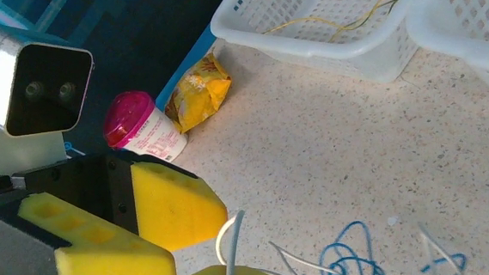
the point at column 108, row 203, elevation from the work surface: 212 millimeters
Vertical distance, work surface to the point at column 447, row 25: 82 millimeters
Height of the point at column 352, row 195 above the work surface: 0 millimeters
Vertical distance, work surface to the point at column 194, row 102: 41 millimeters
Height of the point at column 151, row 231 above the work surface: 193 millimeters
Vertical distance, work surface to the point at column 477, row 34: 45 millimeters
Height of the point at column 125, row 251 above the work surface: 242 millimeters
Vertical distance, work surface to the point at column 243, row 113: 0 millimeters
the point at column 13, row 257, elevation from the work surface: 266 millimeters
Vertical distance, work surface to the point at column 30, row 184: 259 millimeters
